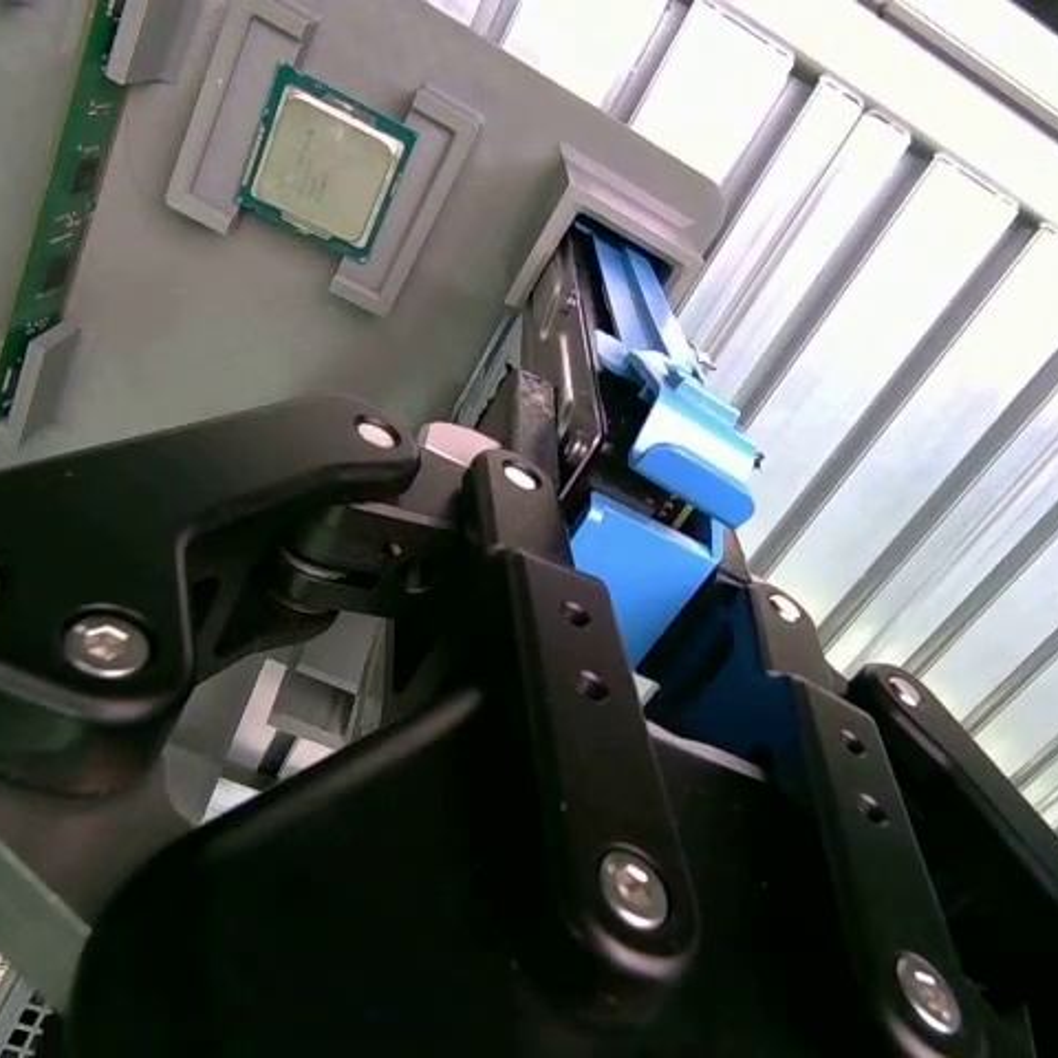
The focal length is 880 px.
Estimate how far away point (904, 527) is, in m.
0.301
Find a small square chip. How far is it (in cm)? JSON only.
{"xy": [331, 155], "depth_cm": 22.2}
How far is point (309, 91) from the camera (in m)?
0.217
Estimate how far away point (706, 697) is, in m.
0.118
